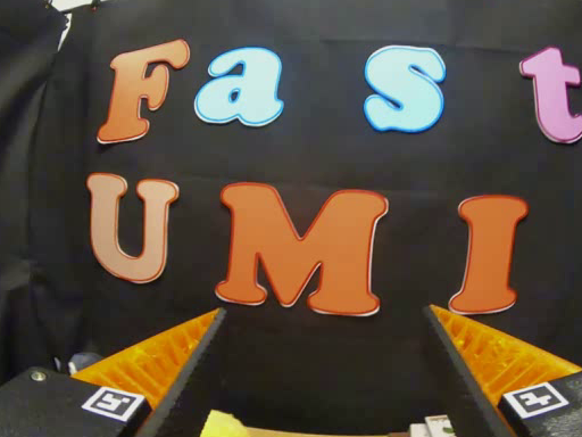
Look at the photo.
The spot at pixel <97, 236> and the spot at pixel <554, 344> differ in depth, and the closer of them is the spot at pixel <554, 344>.
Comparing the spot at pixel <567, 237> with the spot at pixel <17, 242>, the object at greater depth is the spot at pixel <17, 242>.
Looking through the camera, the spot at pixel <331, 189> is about 833 millimetres away.
